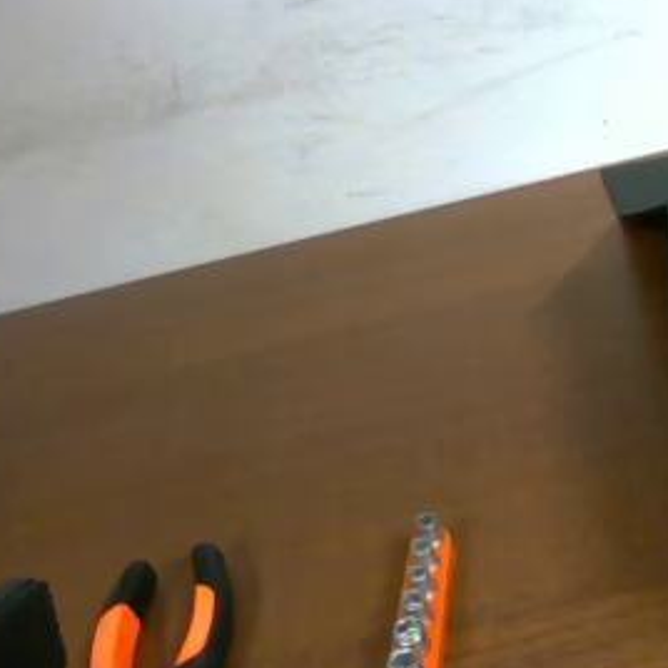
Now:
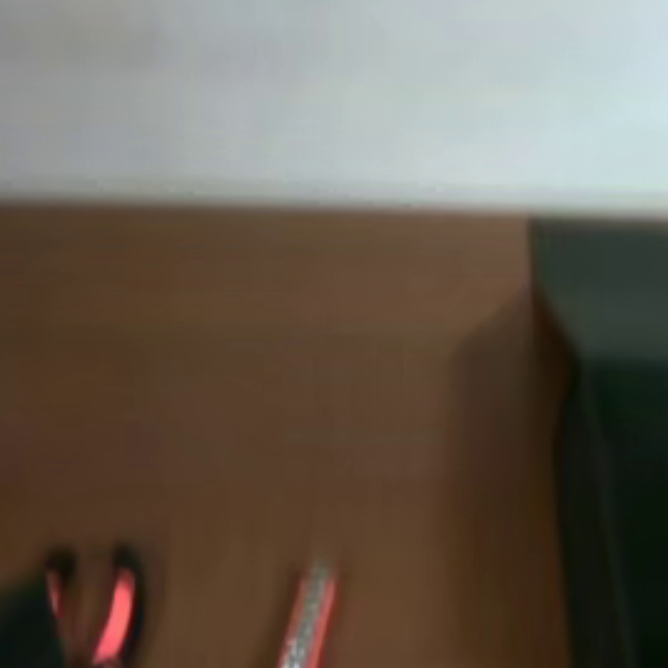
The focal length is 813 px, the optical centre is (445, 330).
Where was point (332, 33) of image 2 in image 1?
[347, 39]
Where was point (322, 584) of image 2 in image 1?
[433, 534]
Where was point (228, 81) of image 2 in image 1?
[260, 119]
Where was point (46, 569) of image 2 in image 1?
[118, 596]
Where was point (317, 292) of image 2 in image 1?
[388, 287]
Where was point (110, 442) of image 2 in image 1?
[188, 464]
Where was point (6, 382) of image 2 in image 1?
[81, 438]
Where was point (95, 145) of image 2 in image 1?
[153, 224]
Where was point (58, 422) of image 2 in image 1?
[133, 459]
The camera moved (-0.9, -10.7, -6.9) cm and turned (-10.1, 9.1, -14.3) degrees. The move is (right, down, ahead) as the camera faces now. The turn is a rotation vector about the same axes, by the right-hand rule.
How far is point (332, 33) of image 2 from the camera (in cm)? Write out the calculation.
Match in image 1: (347, 39)
Lens distortion: small
Corrected for the turn = (347, 39) rotated by (10.1, -9.1, 14.3) degrees = (303, -180)
Parallax in y = -180 - 33 = -213 px
Pixels from centre = -180 - 330 = -510 px
Depth = (focal length * move down - pixels from centre * move ahead) / parallax = (813 * (-10.7) - (-510) * (-6.9)) / (-213) = (-8699.1 - 3519) / (-213) = -12218.1 / (-213) = 57.4 cm
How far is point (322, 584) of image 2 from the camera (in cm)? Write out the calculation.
Match in image 1: (433, 534)
Lens distortion: small
Corrected for the turn = (433, 534) rotated by (10.1, -9.1, 14.3) degrees = (273, 365)
Parallax in y = 365 - 584 = -219 px
Pixels from centre = 365 - 330 = 35 px
Depth = (focal length * move down - pixels from centre * move ahead) / parallax = (813 * (-10.7) - 35 * (-6.9)) / (-219) = (-8699.1 - (-241.5)) / (-219) = -8457.6 / (-219) = 38.6 cm
